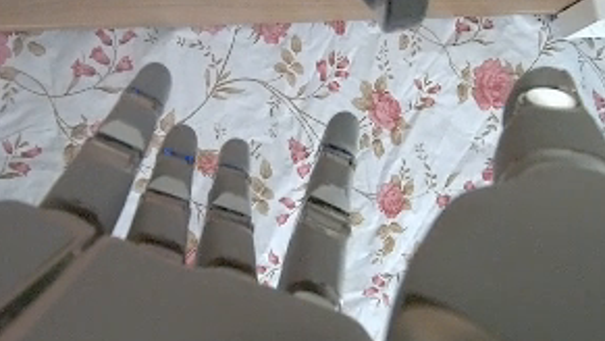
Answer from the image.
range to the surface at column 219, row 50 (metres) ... 0.65
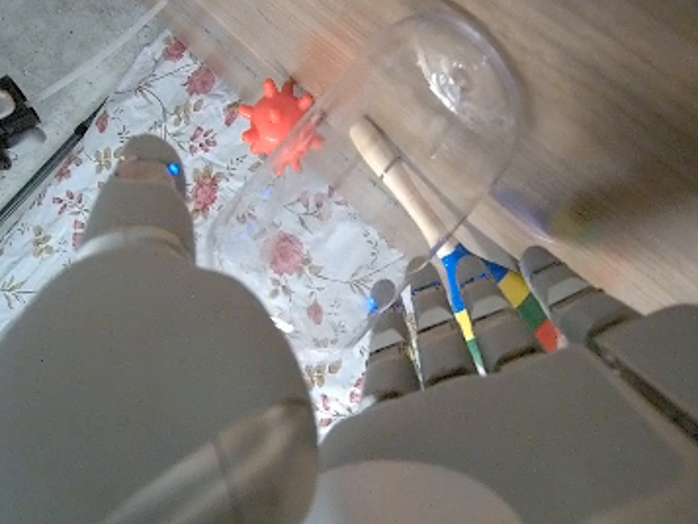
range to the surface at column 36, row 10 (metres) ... 0.79
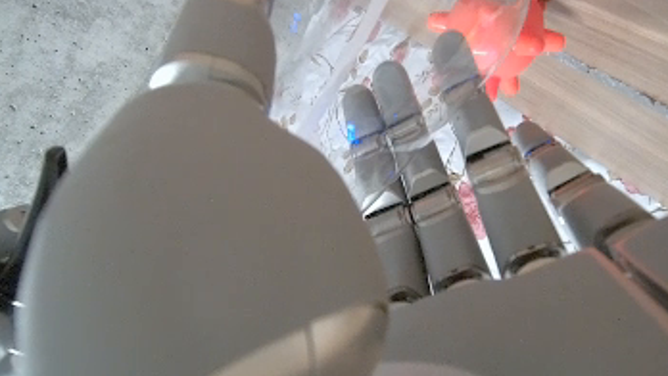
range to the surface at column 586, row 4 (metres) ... 0.20
